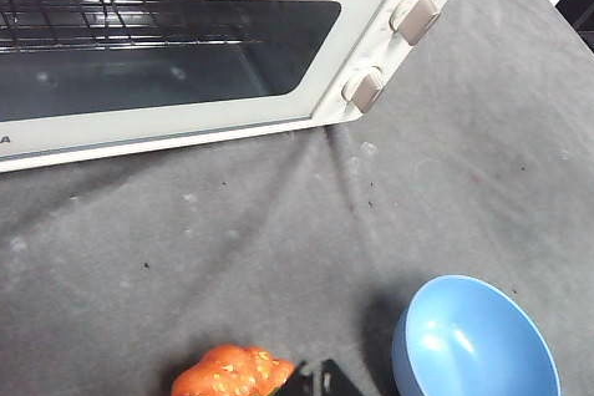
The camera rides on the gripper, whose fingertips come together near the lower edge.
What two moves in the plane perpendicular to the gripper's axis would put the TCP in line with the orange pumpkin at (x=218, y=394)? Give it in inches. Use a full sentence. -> Aligning the claw with the orange pumpkin at (x=218, y=394) in the gripper's frame takes 2.3 in left and 4.9 in down.
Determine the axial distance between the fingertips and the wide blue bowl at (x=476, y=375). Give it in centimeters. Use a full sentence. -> The gripper's remaining advance to be level with the wide blue bowl at (x=476, y=375) is 29.3 cm.
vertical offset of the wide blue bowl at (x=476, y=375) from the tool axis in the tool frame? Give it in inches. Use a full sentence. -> The up/down offset of the wide blue bowl at (x=476, y=375) from the tool axis, in the gripper's own frame, is 7.7 in down.
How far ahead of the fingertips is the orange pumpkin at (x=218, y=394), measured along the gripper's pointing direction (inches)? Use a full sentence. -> Along the tool axis, the orange pumpkin at (x=218, y=394) sits beyond the tool tip by 6.6 in.
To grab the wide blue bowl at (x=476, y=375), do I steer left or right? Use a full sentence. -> Relative to the gripper, the wide blue bowl at (x=476, y=375) is on the right.
